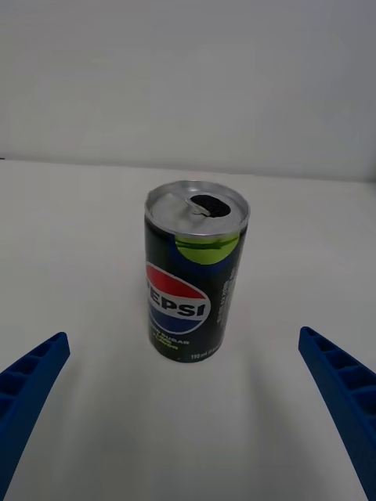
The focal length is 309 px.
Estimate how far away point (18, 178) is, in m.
0.391
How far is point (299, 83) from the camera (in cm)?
35.5
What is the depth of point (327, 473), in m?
0.150
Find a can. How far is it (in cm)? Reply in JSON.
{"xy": [196, 271], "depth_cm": 14.5}
